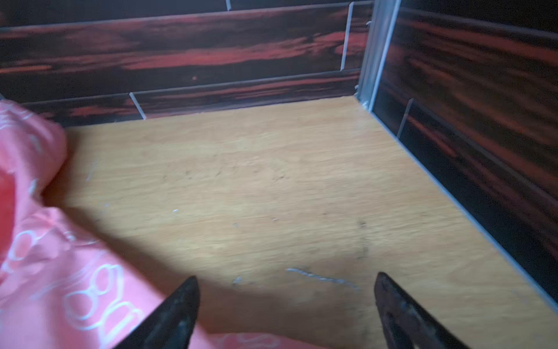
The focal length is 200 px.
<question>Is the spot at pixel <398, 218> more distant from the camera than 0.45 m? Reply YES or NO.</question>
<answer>NO.</answer>
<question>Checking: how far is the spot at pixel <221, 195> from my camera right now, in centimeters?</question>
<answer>Roughly 25.1 cm.</answer>
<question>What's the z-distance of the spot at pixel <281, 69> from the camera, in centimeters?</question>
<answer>Roughly 40.8 cm.</answer>
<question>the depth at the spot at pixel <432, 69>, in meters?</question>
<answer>Roughly 0.292 m.</answer>
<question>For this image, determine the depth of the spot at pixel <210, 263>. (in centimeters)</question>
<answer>Roughly 18.9 cm.</answer>
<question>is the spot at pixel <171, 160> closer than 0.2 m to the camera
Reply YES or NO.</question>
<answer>NO.</answer>
